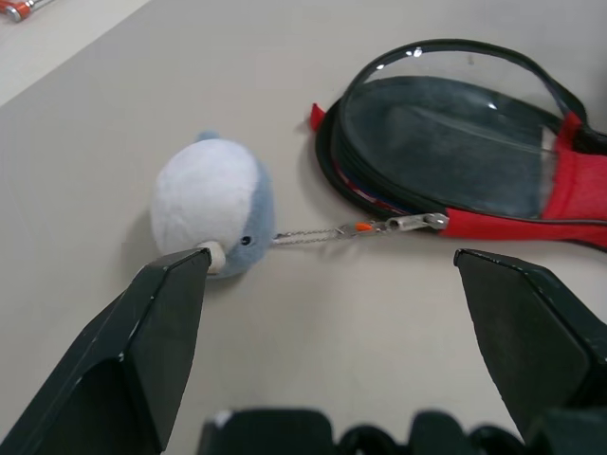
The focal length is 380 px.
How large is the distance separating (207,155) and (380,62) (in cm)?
16.3

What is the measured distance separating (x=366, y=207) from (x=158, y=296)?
0.589ft

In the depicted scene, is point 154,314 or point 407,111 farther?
point 407,111

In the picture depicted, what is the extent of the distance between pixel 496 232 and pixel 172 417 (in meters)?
0.199

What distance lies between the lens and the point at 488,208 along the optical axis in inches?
8.36

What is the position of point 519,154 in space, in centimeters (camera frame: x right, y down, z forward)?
(13.8, -4.8, 23.7)

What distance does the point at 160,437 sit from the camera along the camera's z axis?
0.066m

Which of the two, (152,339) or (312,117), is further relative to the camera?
(312,117)

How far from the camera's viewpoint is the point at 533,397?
0.071 metres

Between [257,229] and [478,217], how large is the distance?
0.123 m

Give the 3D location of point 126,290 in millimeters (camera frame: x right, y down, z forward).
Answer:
(-33, 12, 70)

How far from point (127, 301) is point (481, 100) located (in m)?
0.274

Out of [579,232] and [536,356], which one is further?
[579,232]

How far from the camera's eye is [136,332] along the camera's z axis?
6.1 centimetres

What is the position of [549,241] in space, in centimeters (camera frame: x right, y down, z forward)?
(15.4, 0.8, 23.2)

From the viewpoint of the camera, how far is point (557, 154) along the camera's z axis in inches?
9.26

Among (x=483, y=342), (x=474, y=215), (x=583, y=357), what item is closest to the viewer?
(x=583, y=357)

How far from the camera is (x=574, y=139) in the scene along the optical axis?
0.797 ft

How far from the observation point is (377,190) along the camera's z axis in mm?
227

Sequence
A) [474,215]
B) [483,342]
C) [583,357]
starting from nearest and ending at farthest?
[583,357] → [483,342] → [474,215]

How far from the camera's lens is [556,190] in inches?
8.59

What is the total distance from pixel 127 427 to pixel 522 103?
299 mm

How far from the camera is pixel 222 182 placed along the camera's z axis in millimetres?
177
